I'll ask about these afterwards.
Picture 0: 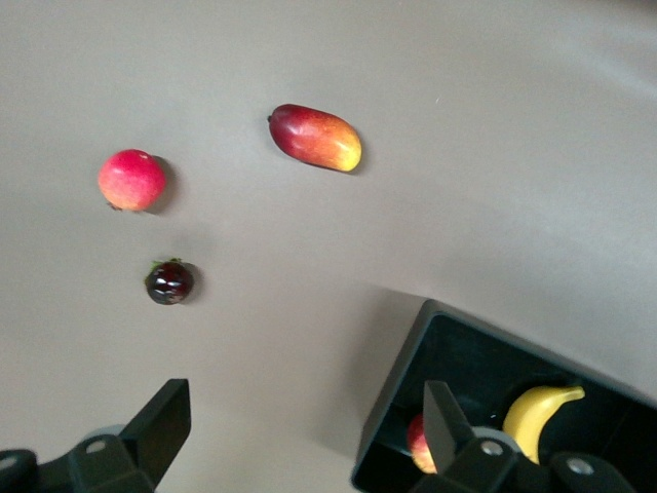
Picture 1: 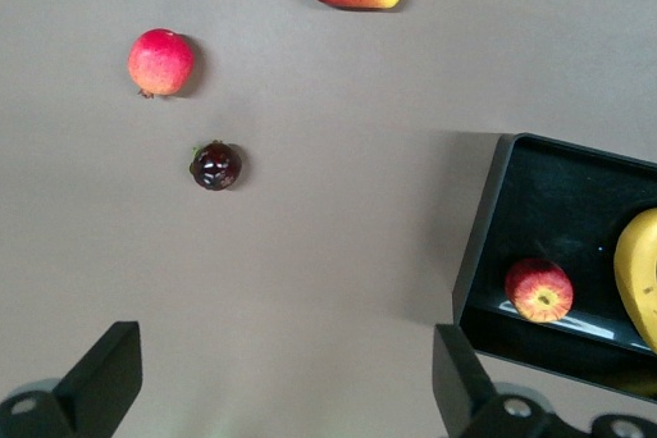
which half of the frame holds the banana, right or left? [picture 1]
right

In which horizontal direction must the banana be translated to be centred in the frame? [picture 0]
left

